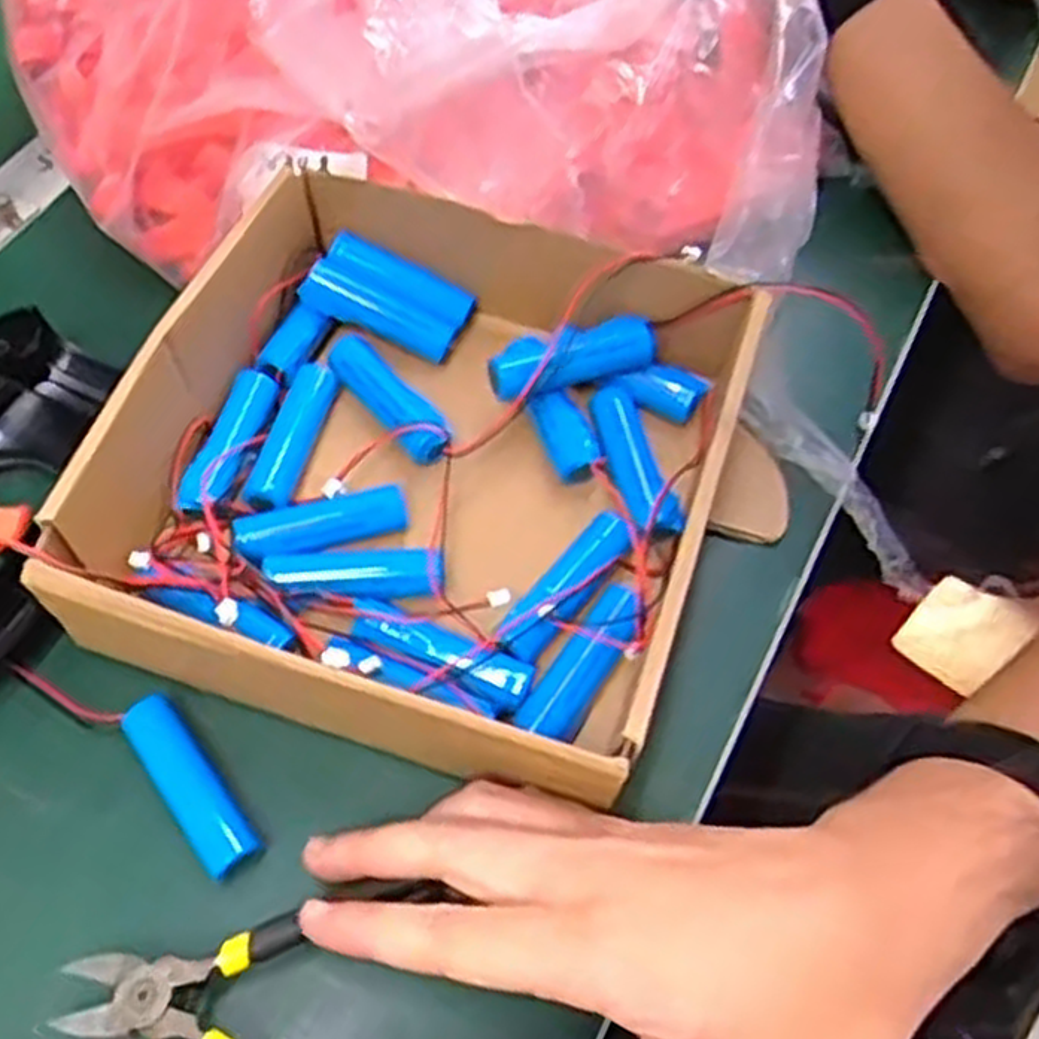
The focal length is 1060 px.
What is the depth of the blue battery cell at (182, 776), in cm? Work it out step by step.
Opposite edges: (135, 702), (239, 865)
Real span ≈ 6.6 cm
Span in the image = √((239 - 135)² + (865 - 702)²) = 193 px
Depth = focal length · real span / span in the image = 1060 · 6.6 / 193 = 36.2 cm
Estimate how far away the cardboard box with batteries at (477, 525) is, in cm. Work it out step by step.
Opposite edges: (83, 439), (686, 610)
Real span ≈ 23.6 cm
Span in the image = √((686 - 83)² + (610 - 439)²) = 627 px
Depth = focal length · real span / span in the image = 1060 · 23.6 / 627 = 39.9 cm
